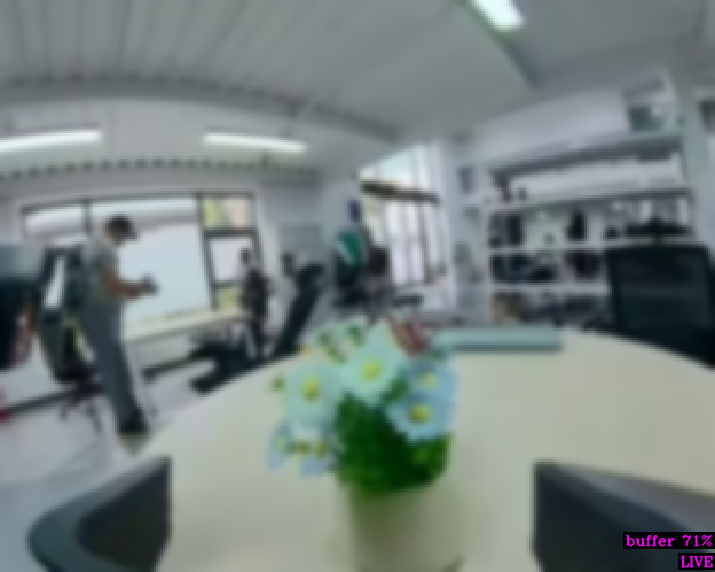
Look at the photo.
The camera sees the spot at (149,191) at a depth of 3.69 m.
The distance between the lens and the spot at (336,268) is 5.60 m.
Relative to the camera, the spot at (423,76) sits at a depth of 2.72 m.
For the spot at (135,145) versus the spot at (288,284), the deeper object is the spot at (288,284).
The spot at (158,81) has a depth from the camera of 1.98 m.
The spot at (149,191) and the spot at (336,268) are 3.46 m apart.
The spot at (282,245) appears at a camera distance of 4.54 m.
